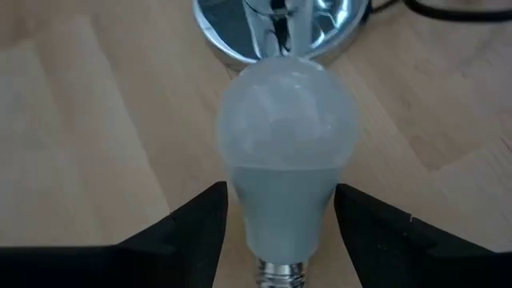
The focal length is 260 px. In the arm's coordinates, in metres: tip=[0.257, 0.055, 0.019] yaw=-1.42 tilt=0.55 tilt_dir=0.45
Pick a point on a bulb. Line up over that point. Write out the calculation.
Bulb: at (286, 120)
Going straight down, the gripper lands at: (282, 189)
Gap right in the image ~ 0.003 m
Gap up in the image ~ 0.025 m
Image right, in the arm's axes = (cos(yaw), sin(yaw)) = (cos(-1.42), sin(-1.42)) = (0.150, -0.989)
Image up, in the arm's axes = (-sin(yaw), cos(yaw)) = (0.989, 0.150)
Move = gap right * image right + gap up * image up = 0.003 * (0.150, -0.989) + 0.025 * (0.989, 0.150) = (0.025, 0.001) m
Goal = tip + move = (0.257, 0.055) + (0.025, 0.001) = (0.282, 0.056) m
Length of the move = sqrt(0.025**2 + 0.001**2) = 0.025 m
Lined up before moving (within 0.02 m)? 0.025 >= 0.02, so no
